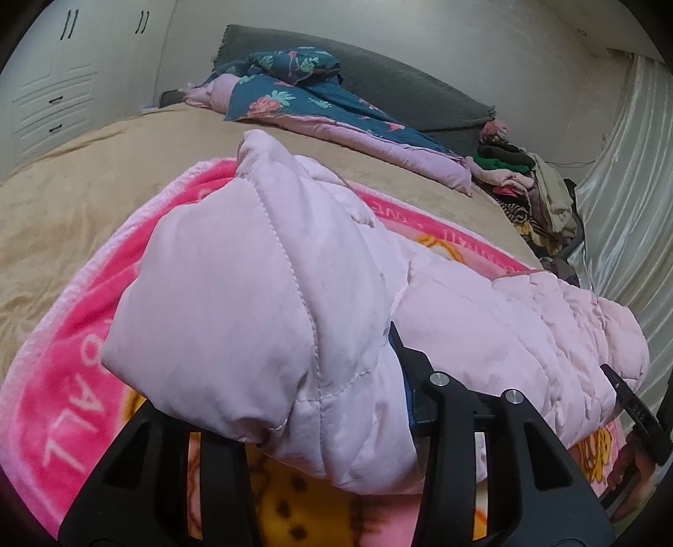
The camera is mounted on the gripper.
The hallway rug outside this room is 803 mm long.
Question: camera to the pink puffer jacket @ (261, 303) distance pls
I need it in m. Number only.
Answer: 0.060

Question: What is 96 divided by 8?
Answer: 96 divided by 8 is 12.

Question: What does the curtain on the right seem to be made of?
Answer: It seems to be made of a shiny, satin-like fabric.

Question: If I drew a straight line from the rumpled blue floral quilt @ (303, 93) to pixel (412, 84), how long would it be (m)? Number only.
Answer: 0.992

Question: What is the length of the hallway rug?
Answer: 803 mm

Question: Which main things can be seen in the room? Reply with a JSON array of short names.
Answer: ["puffy quilted item", "cartoon blanket", "bed", "headboard", "floral quilt", "pile of clothes", "curtain", "cabinets", "gripper"]

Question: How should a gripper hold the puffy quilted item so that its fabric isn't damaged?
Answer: Gently, gripping a thick fold

